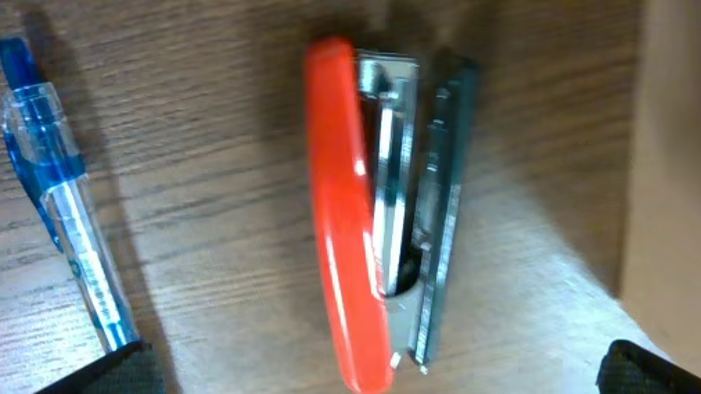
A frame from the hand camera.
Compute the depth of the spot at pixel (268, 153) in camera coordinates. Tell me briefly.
12.8 centimeters, roughly.

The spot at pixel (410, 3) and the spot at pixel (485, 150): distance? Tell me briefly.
Best guess: 4.7 centimeters.

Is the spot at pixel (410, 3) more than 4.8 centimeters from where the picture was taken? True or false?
True

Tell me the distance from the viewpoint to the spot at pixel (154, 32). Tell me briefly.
It's 11.3 centimeters away.

